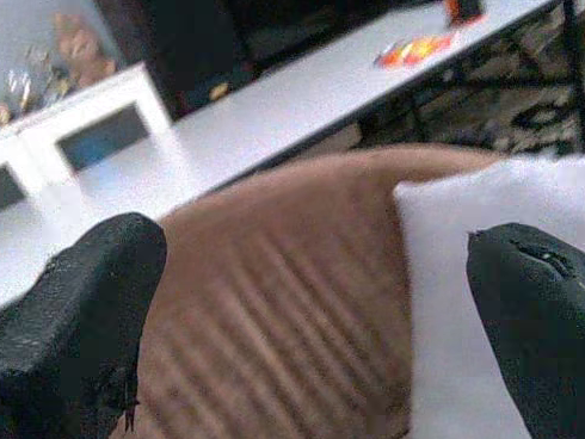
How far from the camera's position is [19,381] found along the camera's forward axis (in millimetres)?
61

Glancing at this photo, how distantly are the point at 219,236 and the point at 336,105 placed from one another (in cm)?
39.1

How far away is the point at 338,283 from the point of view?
2.002 ft

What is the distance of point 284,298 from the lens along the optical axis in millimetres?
599

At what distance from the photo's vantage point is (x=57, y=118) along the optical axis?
1214 mm

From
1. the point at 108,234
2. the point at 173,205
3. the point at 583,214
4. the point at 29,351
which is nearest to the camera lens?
the point at 29,351

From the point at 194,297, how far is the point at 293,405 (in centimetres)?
17.2

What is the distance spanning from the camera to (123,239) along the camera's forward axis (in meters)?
0.084

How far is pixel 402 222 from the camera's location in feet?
1.842

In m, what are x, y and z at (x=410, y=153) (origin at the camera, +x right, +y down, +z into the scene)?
(0.158, -0.090, 0.661)

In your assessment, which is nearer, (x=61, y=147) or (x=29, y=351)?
(x=29, y=351)

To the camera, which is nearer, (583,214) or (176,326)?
(583,214)

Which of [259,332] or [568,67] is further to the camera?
[568,67]

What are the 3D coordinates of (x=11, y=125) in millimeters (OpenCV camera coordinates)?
(-694, -232, 1174)

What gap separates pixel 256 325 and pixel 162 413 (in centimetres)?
14.0

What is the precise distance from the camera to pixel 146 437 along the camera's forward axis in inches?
20.25

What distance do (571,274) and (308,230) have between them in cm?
54.4

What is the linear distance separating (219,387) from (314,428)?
0.128 meters

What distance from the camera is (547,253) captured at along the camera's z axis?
0.083m

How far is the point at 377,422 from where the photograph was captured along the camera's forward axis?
62.0cm

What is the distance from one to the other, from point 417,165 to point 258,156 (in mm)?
262

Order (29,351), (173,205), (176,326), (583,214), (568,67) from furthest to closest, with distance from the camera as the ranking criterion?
(568,67) > (173,205) > (176,326) > (583,214) > (29,351)

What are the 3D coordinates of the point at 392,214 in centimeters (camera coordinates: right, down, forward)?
(12.5, -0.7, 62.1)
